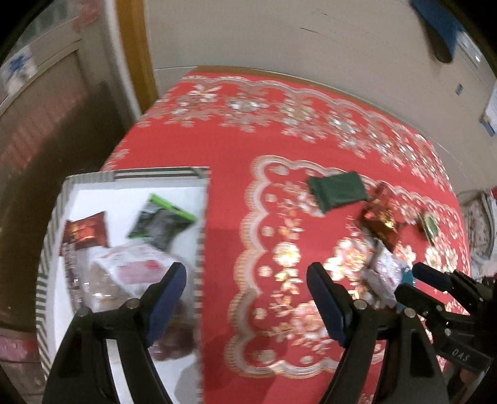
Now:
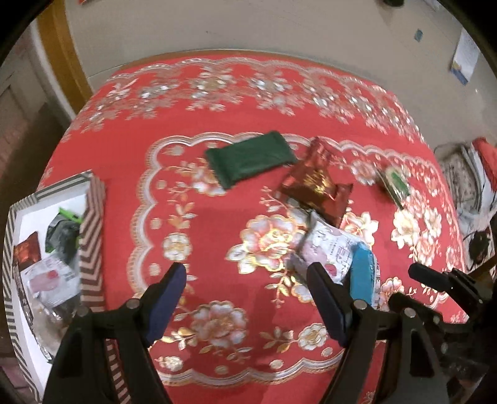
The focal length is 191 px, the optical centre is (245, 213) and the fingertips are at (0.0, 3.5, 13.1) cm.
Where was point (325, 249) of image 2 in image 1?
[388, 268]
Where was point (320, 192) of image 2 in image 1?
[389, 226]
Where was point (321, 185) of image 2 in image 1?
[390, 221]
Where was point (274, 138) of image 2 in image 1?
[355, 178]
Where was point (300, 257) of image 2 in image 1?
[374, 271]
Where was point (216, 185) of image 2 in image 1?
[316, 208]
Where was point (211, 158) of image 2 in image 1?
[313, 184]
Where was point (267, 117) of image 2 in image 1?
[346, 157]
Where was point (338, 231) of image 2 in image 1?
[395, 257]
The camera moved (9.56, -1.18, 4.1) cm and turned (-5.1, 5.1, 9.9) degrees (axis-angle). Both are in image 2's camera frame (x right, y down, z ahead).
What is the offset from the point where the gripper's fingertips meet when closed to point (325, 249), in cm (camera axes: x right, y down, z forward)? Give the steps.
Same point in image 1: (388, 268)
Lens distortion: too large to triangulate
Depth ≈ 15.9 cm
Right of the camera ≈ 7.2 cm
Down from the camera ≈ 3.2 cm
From the fingertips = (right, down, depth) - fingertips = (7.2, 3.2, 15.9) - (0.0, 3.5, 13.1) = (7.2, -0.3, 2.8) cm
Between the fingers? no
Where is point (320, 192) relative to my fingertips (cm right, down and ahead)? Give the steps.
Same point in image 1: (389, 226)
Lens distortion: too large to triangulate
Depth ≈ 16.7 cm
Right of the camera ≈ 7.0 cm
Down from the camera ≈ -1.9 cm
From the fingertips = (right, down, depth) - fingertips = (7.0, -1.9, 16.7) - (0.0, 3.5, 13.1) = (7.0, -5.4, 3.6) cm
Between the fingers? no
